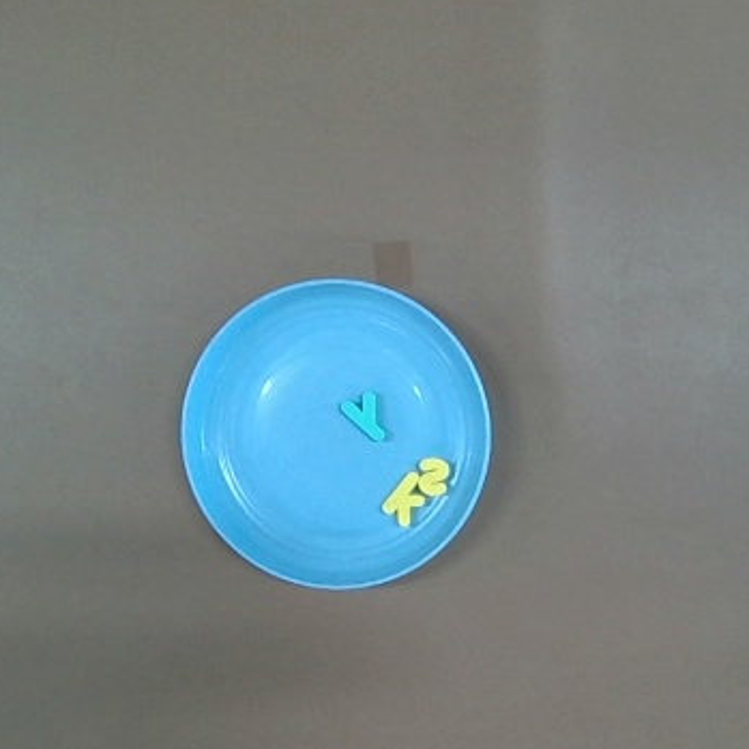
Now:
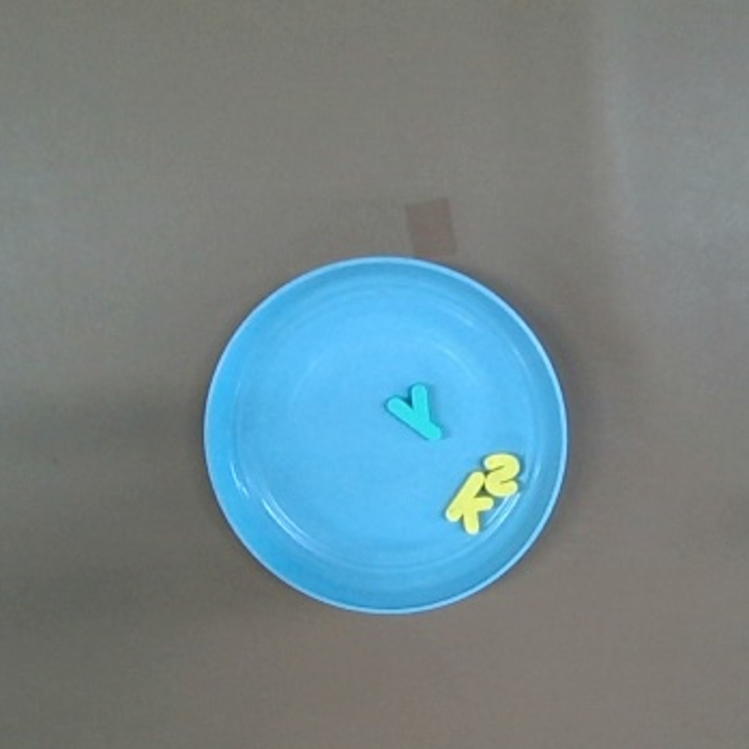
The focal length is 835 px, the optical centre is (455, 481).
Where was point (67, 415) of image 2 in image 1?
[69, 392]
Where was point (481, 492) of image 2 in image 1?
[415, 490]
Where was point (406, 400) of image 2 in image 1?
[357, 404]
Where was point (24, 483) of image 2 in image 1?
[24, 448]
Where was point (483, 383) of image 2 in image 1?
[425, 396]
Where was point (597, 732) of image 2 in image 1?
[504, 726]
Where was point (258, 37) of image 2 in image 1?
[267, 101]
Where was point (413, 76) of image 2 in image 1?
[388, 142]
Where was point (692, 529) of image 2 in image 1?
[599, 543]
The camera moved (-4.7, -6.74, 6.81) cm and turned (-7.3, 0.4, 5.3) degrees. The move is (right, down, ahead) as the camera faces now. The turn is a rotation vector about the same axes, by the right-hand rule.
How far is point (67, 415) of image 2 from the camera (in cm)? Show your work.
Match in image 1: (69, 392)
Lens distortion: small
Without the rotation = (69, 392) rotated by (7.3, -0.4, -5.3) degrees = (43, 320)
Shift in y = 320 - 415 = -95 px
Pixels from centre = 320 - 481 = -161 px
Depth = (focal length × move down - pixels from centre × move ahead) / shift = (835 × (-6.74) - (-161) × 6.81) / (-95) = (-5627.9 - (-1096.41)) / (-95) = -4531.49 / (-95) = 47.7 cm
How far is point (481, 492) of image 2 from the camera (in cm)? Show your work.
Match in image 1: (415, 490)
Lens distortion: small
Without the rotation = (415, 490) rotated by (7.3, -0.4, -5.3) degrees = (405, 387)
Shift in y = 387 - 492 = -105 px
Pixels from centre = 387 - 481 = -94 px
Depth = (focal length × move down - pixels from centre × move ahead) / shift = (835 × (-6.74) - (-94) × 6.81) / (-105) = (-5627.9 - (-640.14)) / (-105) = -4987.76 / (-105) = 47.5 cm
